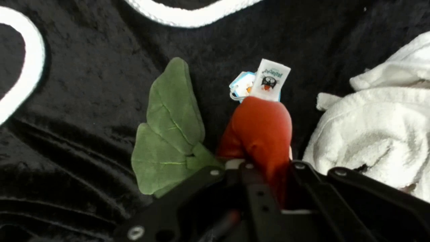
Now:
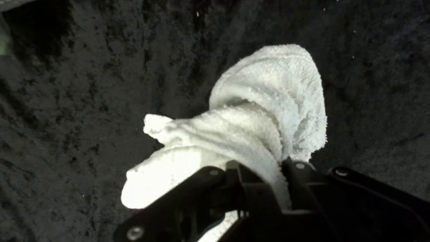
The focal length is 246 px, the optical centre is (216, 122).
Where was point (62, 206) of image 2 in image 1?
hidden
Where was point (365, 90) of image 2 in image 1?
out of view
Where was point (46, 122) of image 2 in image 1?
[217, 115]
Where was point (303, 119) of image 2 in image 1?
out of view
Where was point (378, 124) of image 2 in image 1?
out of view
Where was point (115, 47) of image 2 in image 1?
[288, 44]
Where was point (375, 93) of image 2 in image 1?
out of view
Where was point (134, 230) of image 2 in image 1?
on the gripper
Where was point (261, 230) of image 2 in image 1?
on the gripper
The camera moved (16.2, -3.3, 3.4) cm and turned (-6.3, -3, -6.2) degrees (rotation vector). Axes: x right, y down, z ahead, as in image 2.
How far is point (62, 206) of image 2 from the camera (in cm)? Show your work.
Match in image 1: hidden, so can't triangulate
Depth ≈ 24.8 cm
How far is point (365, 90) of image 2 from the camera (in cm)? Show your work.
Match in image 1: out of view, so can't triangulate
Depth ≈ 17.8 cm
